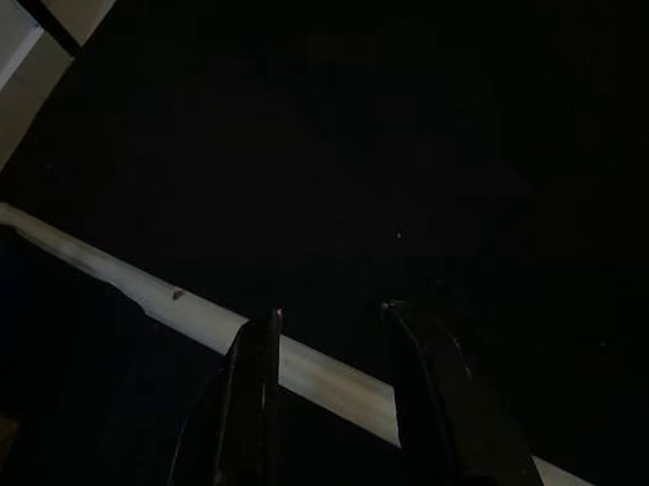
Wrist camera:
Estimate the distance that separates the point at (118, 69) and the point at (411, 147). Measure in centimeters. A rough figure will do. 62 centimeters
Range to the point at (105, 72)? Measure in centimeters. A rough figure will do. 102 centimeters
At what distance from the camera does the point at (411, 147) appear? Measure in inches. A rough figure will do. 33 inches
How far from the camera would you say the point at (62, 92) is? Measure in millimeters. 1022 millimeters
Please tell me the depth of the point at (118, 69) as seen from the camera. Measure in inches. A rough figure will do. 40 inches
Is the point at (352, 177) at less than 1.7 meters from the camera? yes
